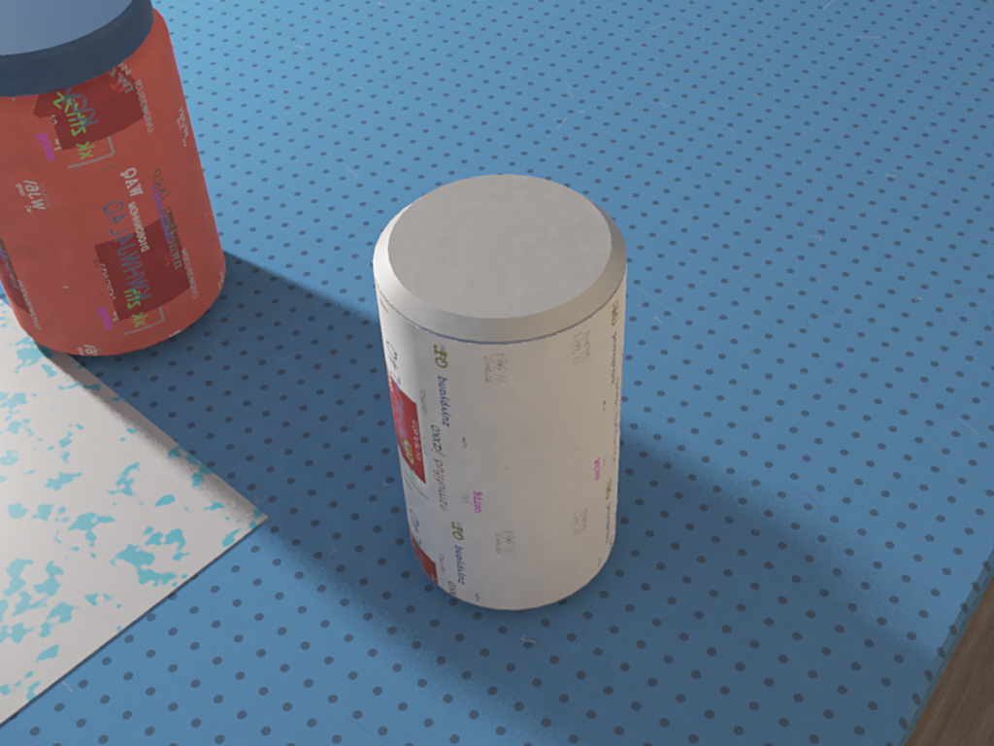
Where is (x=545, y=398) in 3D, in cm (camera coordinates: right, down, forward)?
(1.2, 0.7, 33.3)

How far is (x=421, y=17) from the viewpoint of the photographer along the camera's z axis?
2.143ft

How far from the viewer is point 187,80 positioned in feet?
2.037

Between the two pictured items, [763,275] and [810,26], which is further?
[810,26]

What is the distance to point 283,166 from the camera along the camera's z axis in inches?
22.40

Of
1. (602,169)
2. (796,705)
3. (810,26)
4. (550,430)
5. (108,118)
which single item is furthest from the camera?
(810,26)

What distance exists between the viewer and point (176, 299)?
0.477 metres

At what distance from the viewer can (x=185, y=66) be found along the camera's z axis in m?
0.629

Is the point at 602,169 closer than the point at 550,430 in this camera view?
No

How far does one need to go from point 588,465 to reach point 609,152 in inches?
9.45

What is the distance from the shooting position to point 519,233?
33.8cm

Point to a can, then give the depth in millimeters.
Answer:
(506,384), 326 millimeters

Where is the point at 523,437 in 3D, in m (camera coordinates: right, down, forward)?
(0.007, 0.017, 0.341)

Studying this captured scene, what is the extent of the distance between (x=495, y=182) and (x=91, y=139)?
0.147 meters

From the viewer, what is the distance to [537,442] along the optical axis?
343mm

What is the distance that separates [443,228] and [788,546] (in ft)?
0.525

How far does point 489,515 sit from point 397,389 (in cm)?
4.5

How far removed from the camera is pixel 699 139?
1.875 feet
